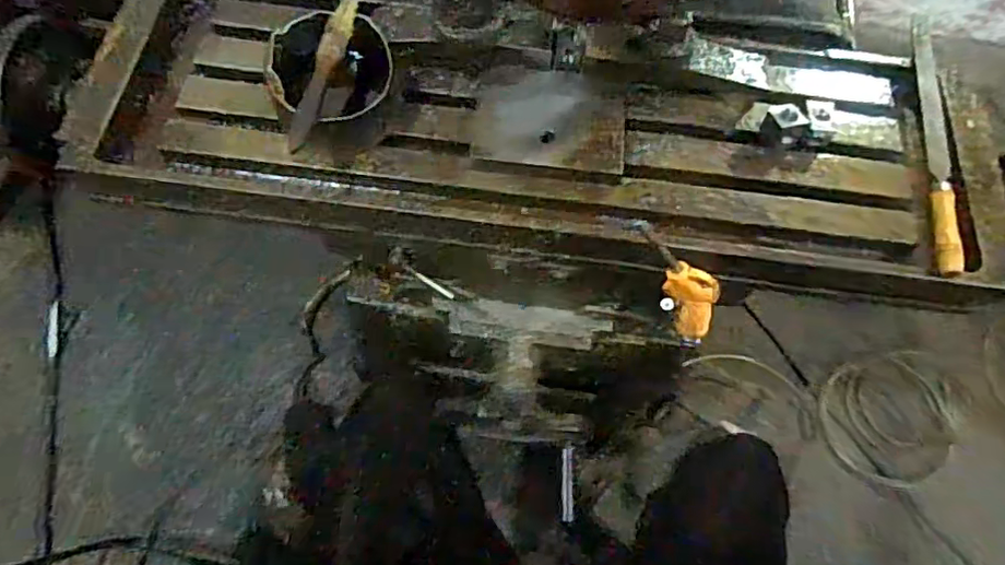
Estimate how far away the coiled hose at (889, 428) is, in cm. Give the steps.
Edges: (817, 420), (962, 420)
Actual span ≈ 30.9 cm
Span in the image = 962 - 817 = 145 px
Focal length ≈ 630 px
Distance from the camera = focal length · actual span / span in the image = 630 · 30.9 / 145 = 134.3 cm
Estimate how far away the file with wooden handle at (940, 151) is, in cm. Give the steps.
Edges: (925, 32), (950, 278)
Actual span ≈ 22.6 cm
Span in the image = √((950 - 925)² + (278 - 32)²) = 247 px
Distance from the camera = focal length · actual span / span in the image = 630 · 22.6 / 247 = 57.6 cm
